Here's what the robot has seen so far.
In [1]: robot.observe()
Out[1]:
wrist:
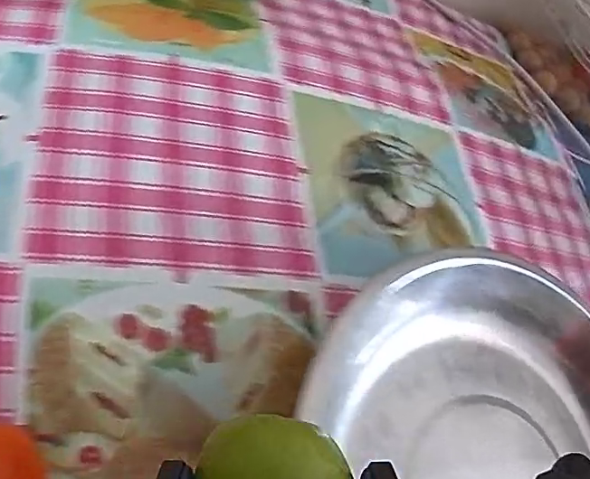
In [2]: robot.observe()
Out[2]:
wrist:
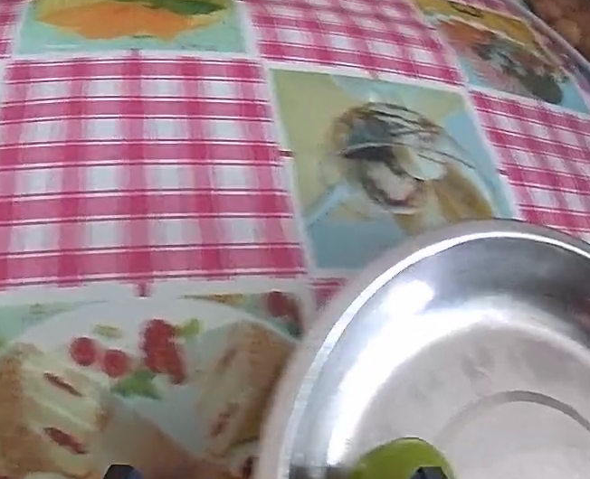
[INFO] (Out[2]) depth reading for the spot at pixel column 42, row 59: 24 centimeters
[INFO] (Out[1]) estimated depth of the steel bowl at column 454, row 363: 25 centimeters
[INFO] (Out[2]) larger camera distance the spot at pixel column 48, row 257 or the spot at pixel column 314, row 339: The spot at pixel column 48, row 257
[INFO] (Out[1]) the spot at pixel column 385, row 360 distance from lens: 23 centimeters
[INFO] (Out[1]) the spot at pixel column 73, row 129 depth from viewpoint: 23 centimeters
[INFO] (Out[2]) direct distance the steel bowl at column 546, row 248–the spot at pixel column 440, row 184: 7 centimeters
